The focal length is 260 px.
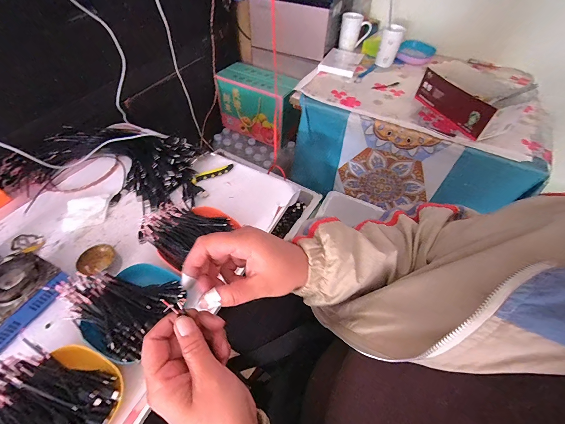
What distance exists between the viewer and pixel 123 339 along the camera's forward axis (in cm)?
36.3

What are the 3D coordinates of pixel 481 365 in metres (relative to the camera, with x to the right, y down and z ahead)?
(0.135, 0.104, 0.179)

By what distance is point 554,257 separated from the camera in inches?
7.39

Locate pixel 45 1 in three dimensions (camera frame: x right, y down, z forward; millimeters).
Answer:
(-500, -446, 559)

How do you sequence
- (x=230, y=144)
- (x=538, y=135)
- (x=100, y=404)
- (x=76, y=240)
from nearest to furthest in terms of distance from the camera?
(x=100, y=404), (x=76, y=240), (x=538, y=135), (x=230, y=144)

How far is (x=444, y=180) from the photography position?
793 millimetres

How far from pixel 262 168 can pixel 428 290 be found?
91.7cm

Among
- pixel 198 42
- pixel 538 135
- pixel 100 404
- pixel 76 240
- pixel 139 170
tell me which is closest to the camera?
pixel 100 404

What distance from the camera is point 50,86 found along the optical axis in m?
0.64

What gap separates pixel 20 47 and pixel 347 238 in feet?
2.63

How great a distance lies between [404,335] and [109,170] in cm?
69.5

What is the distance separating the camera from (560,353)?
0.15 m

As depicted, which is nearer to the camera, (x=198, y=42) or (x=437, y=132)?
(x=437, y=132)

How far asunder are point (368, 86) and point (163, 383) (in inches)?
37.50

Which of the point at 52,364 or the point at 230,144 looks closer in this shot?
the point at 52,364

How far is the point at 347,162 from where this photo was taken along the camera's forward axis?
0.90m

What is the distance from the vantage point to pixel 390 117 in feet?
2.52

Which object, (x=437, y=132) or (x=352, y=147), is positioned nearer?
(x=437, y=132)

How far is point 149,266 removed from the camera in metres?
0.45

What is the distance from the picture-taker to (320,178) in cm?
101.3

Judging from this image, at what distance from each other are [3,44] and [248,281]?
76.1 cm

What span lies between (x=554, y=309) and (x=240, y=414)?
0.748 feet

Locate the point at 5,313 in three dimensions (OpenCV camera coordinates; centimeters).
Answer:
(-40.5, 14.7, 38.6)
